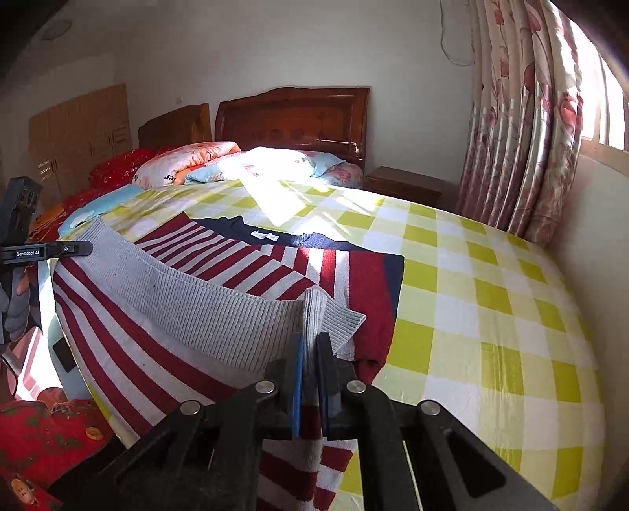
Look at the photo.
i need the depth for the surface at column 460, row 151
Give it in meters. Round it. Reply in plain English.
From the lens, the surface at column 460, row 151 is about 1.2 m away.
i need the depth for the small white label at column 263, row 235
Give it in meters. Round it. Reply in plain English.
From the lens, the small white label at column 263, row 235 is about 0.4 m away.
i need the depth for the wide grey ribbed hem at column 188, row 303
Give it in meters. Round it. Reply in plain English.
From the lens, the wide grey ribbed hem at column 188, row 303 is about 0.2 m away.
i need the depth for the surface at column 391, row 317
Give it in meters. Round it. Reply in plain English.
From the lens, the surface at column 391, row 317 is about 0.2 m away.
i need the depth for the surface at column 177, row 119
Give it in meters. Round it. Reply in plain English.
From the lens, the surface at column 177, row 119 is about 2.1 m away.
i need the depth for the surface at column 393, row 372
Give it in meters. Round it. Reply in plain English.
From the lens, the surface at column 393, row 372 is about 0.2 m away.
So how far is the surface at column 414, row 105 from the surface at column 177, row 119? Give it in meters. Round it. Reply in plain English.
A string stretched from the surface at column 414, row 105 to the surface at column 177, row 119 would measure 2.5 m.
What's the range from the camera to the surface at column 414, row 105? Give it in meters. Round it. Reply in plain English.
The depth at the surface at column 414, row 105 is 1.2 m.
